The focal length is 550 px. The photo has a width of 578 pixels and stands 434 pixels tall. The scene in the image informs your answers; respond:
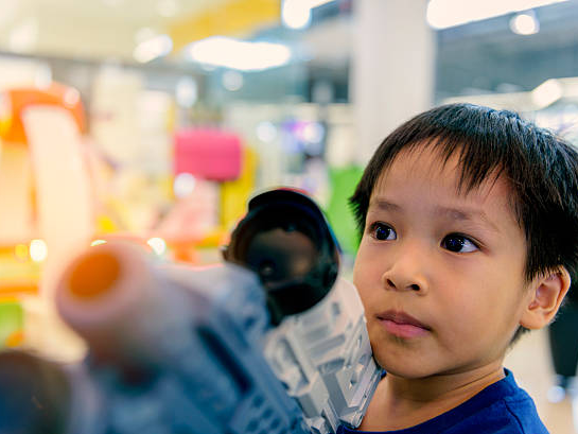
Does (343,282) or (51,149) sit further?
(51,149)

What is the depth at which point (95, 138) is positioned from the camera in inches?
153

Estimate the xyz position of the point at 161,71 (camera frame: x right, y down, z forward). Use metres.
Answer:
(-0.94, -1.08, 4.10)

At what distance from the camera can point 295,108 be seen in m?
4.67

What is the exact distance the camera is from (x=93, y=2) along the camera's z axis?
3.96 metres

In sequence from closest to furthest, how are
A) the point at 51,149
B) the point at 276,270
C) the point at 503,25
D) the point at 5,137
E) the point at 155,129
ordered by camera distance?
the point at 276,270 → the point at 51,149 → the point at 5,137 → the point at 503,25 → the point at 155,129

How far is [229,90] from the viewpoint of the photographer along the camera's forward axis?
453 centimetres

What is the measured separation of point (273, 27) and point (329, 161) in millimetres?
3689

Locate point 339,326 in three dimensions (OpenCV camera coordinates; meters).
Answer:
(0.03, 0.06, 0.29)

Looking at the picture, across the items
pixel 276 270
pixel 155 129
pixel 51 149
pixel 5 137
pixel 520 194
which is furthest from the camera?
pixel 155 129

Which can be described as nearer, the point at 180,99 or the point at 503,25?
the point at 503,25

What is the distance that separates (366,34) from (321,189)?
2.57 m

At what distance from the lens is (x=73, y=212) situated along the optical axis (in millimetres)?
1250

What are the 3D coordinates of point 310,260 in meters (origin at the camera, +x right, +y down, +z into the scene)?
(0.01, 0.02, 0.25)

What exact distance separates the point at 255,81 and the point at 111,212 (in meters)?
2.28

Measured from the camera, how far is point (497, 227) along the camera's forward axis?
0.45 meters

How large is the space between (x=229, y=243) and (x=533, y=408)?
0.36 meters

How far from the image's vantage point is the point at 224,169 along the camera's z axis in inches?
112

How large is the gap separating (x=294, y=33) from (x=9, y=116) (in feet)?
10.2

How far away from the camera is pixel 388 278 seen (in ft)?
1.38

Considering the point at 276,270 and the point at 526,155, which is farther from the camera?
the point at 526,155

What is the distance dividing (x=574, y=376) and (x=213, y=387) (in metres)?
1.70

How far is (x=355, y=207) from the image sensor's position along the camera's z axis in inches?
22.5
